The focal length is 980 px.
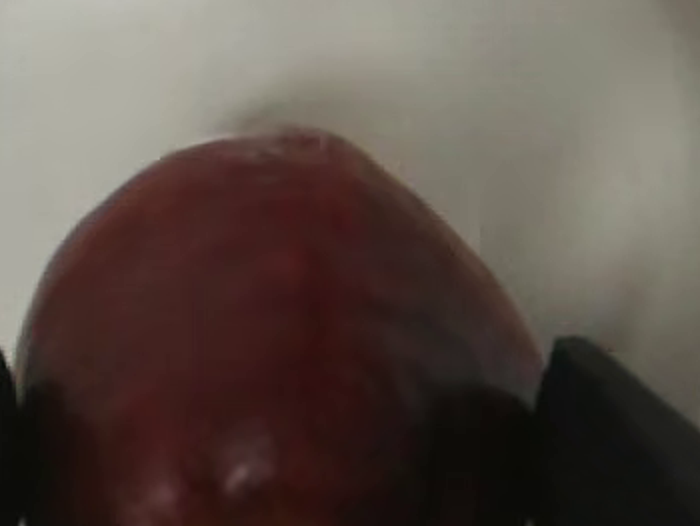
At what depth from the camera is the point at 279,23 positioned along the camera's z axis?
0.560 feet

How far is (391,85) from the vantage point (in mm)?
173

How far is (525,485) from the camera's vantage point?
0.400 ft

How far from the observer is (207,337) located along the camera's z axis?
10.2 cm

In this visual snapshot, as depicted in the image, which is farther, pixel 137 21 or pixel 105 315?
pixel 137 21

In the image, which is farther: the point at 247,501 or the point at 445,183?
the point at 445,183

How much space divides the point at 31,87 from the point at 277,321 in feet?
0.319

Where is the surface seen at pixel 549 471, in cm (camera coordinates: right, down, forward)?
(2.3, 2.4, 11.9)

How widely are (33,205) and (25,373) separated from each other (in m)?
0.074

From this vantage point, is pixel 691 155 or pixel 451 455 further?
pixel 691 155

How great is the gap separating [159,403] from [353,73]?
9.0cm

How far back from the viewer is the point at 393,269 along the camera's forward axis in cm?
11.3

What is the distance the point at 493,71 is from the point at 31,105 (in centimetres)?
8.4

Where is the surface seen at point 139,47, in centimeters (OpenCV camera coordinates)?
(-3.8, -3.9, 17.4)

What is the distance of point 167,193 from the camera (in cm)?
11.8

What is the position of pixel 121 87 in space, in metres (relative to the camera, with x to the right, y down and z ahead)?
(-0.042, -0.032, 0.176)

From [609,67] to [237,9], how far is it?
2.57 inches

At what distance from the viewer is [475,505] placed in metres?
0.109

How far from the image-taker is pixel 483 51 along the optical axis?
171 millimetres

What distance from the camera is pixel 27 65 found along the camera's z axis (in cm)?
17.5

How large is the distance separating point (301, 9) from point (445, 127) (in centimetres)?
3.3
